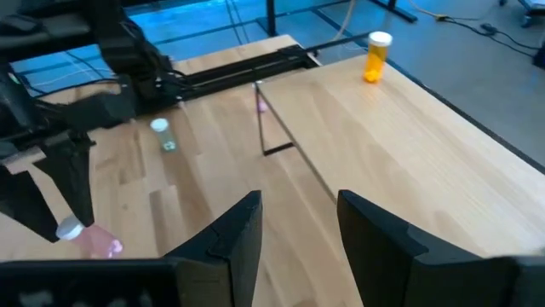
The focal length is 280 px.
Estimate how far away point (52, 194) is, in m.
0.451
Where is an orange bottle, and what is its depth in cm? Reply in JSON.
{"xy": [379, 37], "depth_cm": 33.9}
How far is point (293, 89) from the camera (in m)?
0.376
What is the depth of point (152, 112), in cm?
58.2
